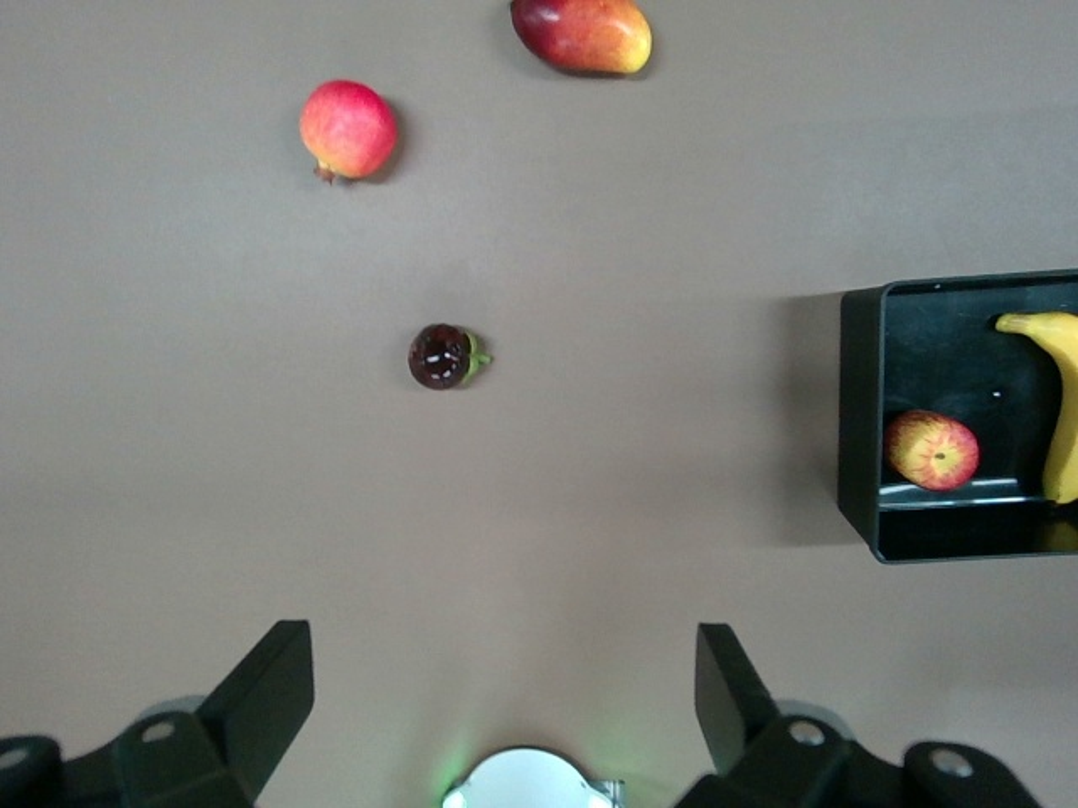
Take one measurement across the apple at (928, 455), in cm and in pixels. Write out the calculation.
Actual size: about 6.5 cm
Edges: (914, 484), (947, 418)
Size in the image = sqrt((947 - 914)^2 + (484 - 418)^2) = 74 px
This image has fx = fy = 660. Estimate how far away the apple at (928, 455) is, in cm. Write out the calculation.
Depth = focal length * actual size / size in the image = 660 * 6.5 / 74 = 58.0 cm
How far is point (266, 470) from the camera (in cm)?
67.4
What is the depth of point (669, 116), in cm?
59.1
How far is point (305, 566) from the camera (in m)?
0.694
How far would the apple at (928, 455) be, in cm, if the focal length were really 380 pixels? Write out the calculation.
Depth = focal length * actual size / size in the image = 380 * 6.5 / 74 = 33.4 cm
